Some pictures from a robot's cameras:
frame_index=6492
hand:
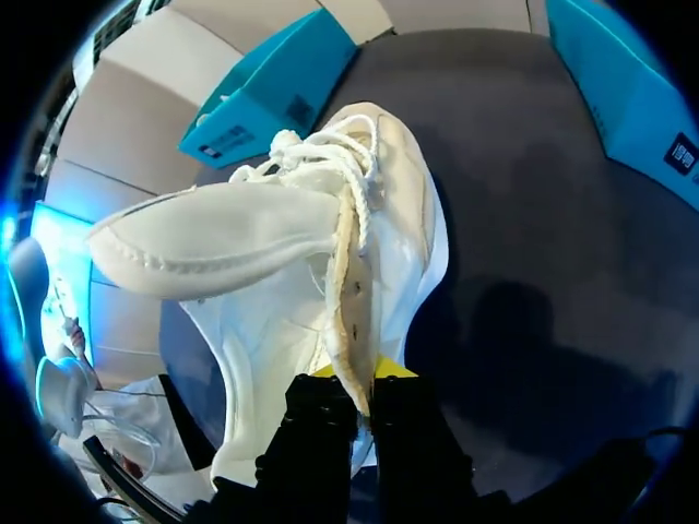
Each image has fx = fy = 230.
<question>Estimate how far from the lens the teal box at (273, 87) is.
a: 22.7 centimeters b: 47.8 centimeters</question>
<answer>a</answer>
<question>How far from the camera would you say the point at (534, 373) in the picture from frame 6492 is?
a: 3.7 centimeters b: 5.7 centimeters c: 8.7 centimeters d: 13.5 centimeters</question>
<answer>d</answer>
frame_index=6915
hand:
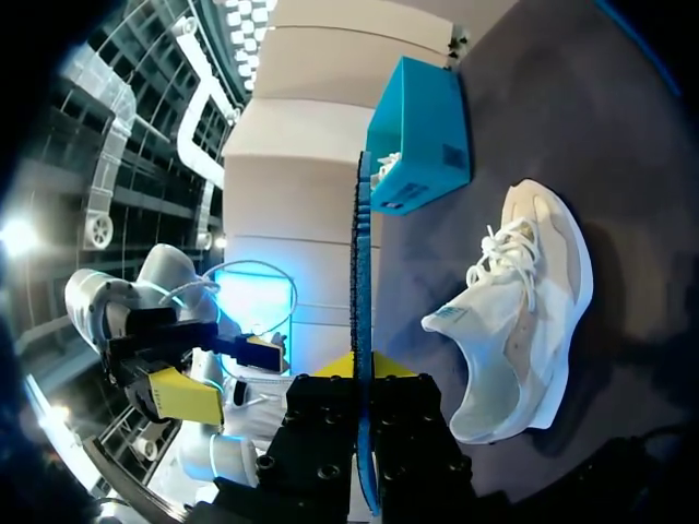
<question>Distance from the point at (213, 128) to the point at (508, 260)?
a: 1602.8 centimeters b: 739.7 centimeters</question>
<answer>b</answer>
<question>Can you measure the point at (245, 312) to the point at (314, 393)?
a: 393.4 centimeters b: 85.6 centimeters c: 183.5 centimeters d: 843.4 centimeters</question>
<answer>c</answer>
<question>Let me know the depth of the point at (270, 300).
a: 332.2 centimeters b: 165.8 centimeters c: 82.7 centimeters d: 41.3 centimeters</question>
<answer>b</answer>
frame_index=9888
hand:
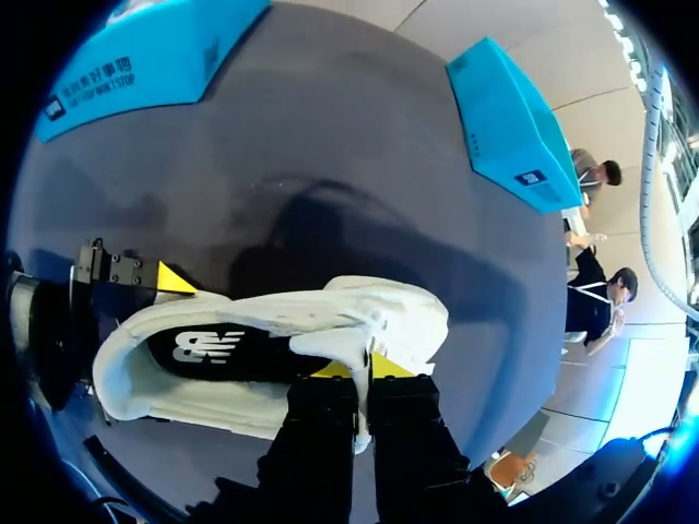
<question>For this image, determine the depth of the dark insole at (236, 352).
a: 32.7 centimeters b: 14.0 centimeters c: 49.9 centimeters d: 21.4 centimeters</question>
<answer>b</answer>
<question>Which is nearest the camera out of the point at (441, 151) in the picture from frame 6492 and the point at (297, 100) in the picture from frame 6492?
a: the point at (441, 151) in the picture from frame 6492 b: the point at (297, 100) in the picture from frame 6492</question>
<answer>a</answer>
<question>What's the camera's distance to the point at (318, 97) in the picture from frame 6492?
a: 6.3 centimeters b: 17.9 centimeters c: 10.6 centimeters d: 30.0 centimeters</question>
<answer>d</answer>
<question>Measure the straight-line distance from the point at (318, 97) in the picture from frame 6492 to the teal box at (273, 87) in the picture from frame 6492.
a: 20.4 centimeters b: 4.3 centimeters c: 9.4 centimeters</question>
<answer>c</answer>
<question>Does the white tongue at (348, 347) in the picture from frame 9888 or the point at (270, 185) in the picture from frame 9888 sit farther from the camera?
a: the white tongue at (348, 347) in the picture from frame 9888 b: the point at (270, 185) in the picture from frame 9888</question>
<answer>b</answer>
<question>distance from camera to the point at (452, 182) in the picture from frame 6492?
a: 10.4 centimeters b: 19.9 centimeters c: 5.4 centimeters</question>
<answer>b</answer>
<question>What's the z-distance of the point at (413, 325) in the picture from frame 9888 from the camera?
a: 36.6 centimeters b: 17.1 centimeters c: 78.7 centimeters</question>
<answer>b</answer>
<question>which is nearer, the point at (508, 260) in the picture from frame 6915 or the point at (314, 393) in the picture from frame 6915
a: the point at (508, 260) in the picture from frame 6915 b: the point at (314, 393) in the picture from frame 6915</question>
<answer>b</answer>
